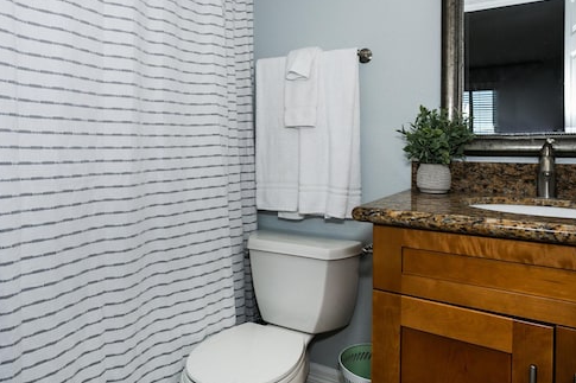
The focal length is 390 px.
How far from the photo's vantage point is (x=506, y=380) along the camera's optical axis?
0.89 m

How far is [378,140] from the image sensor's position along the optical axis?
1.61 meters

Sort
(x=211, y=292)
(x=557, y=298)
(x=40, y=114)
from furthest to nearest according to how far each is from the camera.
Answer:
(x=211, y=292) → (x=40, y=114) → (x=557, y=298)

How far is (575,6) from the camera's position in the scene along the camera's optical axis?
4.04 feet

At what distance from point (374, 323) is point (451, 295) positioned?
0.23 m

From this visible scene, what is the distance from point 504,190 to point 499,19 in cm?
62

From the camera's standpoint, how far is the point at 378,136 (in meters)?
1.61

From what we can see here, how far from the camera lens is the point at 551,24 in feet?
4.17

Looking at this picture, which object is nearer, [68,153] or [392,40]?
[68,153]

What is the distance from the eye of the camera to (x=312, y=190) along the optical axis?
5.43 ft

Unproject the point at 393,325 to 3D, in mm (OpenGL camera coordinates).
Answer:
(278, -351, -1031)

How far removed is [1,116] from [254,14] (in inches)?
52.3

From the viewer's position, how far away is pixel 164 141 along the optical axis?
1.36 metres

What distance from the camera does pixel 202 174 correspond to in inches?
60.0

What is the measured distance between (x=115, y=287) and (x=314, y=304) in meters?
0.72

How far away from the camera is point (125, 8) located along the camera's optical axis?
3.88ft

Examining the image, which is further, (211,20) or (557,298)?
(211,20)

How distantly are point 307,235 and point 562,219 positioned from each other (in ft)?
3.53

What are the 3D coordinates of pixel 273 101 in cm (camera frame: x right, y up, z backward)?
(-6, 42, -175)

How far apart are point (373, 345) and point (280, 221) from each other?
0.90 m

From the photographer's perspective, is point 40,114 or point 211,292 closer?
point 40,114

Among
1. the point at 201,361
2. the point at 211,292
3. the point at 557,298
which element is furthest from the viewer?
the point at 211,292

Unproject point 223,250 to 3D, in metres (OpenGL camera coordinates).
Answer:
(-0.27, -0.24, -1.63)
